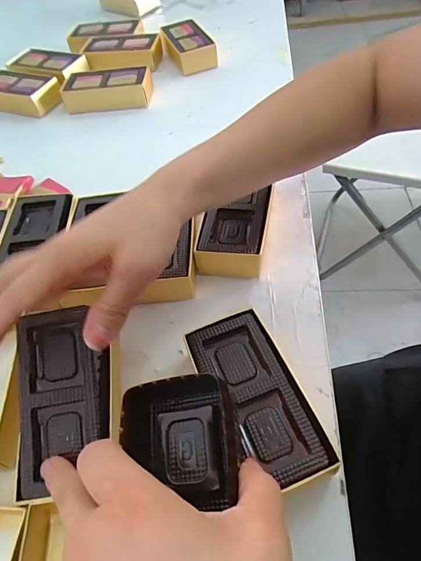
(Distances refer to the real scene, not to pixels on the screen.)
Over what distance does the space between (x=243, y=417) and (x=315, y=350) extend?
84 mm

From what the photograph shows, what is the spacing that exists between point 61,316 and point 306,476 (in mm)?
176

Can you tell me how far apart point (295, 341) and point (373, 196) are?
4.352 feet

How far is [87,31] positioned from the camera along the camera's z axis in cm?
63.9

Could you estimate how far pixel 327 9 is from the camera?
2214 mm

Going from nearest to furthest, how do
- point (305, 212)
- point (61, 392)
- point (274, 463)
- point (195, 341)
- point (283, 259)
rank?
point (274, 463) < point (61, 392) < point (195, 341) < point (283, 259) < point (305, 212)

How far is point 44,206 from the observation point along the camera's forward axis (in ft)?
1.237

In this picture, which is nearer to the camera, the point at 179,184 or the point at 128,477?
the point at 128,477

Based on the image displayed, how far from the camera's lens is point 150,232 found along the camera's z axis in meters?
0.221

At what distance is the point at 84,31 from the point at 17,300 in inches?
23.83

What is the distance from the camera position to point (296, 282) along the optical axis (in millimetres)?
328

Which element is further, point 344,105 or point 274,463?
point 344,105

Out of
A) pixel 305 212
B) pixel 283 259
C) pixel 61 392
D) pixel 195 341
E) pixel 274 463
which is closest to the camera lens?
pixel 274 463

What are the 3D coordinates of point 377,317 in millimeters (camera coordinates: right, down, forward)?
(470, 106, 1102)

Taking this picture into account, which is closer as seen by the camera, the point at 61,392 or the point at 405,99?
the point at 61,392

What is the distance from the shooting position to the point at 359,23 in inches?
83.78

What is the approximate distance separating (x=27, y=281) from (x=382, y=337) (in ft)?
3.420

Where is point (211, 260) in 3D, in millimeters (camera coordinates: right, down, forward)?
(1, -17, 326)

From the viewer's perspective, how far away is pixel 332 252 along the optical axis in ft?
4.170

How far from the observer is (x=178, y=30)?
1.932 feet

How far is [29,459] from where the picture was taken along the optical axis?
0.230 meters

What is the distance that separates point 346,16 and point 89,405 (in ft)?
8.573

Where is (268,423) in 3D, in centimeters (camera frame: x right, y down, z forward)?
(3.6, 8.8, 23.8)
